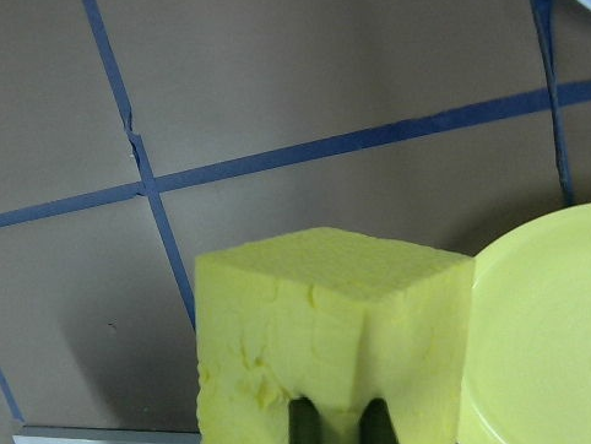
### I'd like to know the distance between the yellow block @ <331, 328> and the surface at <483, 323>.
Approximately 183 millimetres.

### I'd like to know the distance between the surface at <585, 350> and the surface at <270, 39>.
Approximately 230 millimetres.

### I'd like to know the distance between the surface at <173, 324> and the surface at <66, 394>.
Approximately 152 millimetres.

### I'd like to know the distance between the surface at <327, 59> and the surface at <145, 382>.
Approximately 283 millimetres.

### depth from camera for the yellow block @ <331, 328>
Approximately 145 millimetres.

